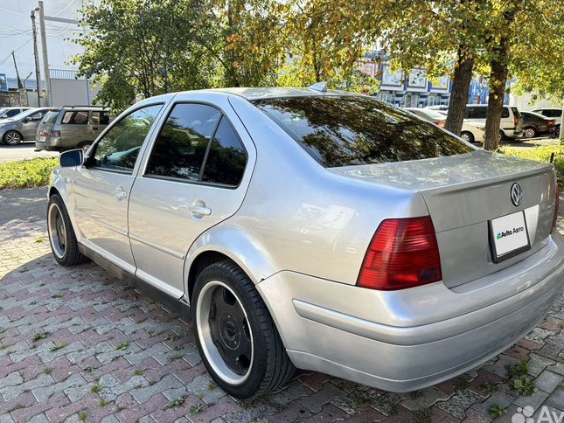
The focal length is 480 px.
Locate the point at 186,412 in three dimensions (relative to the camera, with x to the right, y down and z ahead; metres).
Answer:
(-0.50, 1.07, 2.54)

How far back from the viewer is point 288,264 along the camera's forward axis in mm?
2173

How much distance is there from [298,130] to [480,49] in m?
6.58

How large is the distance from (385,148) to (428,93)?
4963cm

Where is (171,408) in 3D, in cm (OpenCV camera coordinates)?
(-59, 106, 258)

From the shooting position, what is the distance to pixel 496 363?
2.92m

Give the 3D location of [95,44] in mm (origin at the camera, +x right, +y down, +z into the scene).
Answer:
(-5328, -4794, 13601)

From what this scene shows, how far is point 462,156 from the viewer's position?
278cm

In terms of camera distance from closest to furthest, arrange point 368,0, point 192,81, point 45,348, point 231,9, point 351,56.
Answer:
point 45,348 → point 368,0 → point 351,56 → point 231,9 → point 192,81

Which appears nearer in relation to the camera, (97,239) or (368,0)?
(97,239)

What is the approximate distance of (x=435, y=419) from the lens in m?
2.41

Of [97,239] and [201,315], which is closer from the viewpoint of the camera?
[201,315]

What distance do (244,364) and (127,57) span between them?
1221 centimetres

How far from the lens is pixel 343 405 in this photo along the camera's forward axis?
2573 millimetres

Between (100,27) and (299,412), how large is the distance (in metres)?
13.0

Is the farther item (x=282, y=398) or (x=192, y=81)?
(x=192, y=81)

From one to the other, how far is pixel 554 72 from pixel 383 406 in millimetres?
16263

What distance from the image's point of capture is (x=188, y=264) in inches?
110

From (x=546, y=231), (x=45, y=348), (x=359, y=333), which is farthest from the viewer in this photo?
(x=45, y=348)

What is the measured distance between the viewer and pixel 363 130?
9.12ft

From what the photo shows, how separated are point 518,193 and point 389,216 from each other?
0.85 m

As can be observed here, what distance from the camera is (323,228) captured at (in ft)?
6.69

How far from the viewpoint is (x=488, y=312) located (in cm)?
207
